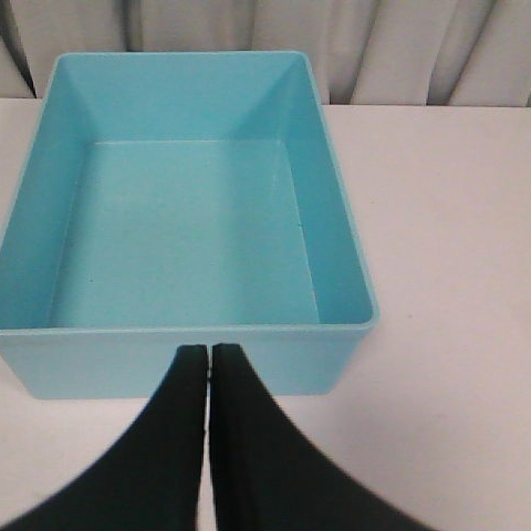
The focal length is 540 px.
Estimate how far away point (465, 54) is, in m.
0.595
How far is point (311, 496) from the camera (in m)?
0.063
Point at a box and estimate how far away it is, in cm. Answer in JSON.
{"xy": [179, 216], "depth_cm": 51.1}
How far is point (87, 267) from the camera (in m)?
0.467
